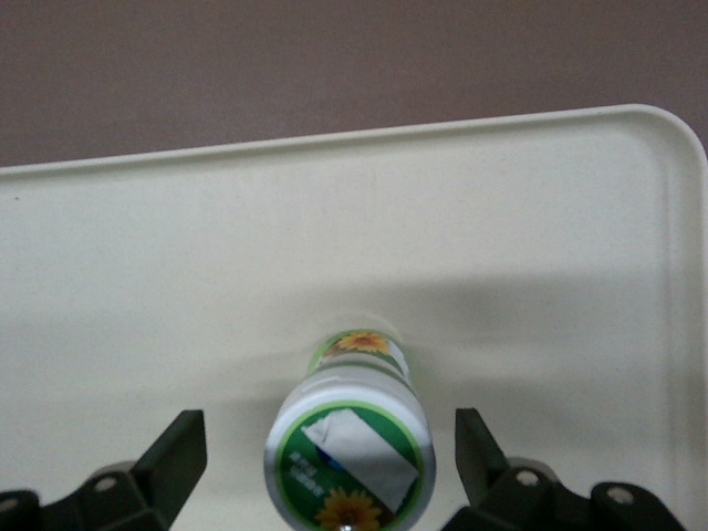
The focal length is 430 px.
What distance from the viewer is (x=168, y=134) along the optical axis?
8.30 inches

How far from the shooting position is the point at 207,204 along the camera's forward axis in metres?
0.211

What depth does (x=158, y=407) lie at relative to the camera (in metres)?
0.220

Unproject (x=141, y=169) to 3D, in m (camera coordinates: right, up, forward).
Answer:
(-0.108, 0.048, 0.209)

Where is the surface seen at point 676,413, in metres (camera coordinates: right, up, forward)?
(0.157, -0.073, 0.209)

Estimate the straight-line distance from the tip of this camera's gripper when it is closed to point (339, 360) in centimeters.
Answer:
1.9

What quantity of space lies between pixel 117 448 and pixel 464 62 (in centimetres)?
26.4

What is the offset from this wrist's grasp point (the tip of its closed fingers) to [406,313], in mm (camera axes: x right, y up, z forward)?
(33, 30, 56)

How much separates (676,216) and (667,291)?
0.036 meters

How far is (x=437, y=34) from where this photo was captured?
0.201 metres

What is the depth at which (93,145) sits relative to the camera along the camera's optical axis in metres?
0.213

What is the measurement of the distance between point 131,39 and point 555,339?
256 mm

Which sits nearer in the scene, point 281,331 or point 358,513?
point 358,513

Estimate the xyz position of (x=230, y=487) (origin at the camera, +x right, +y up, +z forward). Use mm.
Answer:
(-68, -116, 222)

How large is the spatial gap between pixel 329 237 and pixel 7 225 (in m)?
0.166

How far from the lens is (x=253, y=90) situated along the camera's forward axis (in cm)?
20.7

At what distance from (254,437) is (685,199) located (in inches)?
9.44

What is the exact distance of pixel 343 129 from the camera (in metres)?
0.207

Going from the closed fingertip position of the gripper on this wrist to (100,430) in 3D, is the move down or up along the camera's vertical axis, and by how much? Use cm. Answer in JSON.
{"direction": "down", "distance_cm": 3.4}

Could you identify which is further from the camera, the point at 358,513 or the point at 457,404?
the point at 457,404

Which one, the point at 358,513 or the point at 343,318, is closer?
the point at 358,513

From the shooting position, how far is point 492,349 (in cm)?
21.1

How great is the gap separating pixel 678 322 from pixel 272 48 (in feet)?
0.779

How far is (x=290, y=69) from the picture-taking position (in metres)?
0.206

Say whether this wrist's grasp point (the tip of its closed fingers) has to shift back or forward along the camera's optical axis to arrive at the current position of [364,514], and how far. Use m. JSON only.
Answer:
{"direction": "back", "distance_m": 0.024}
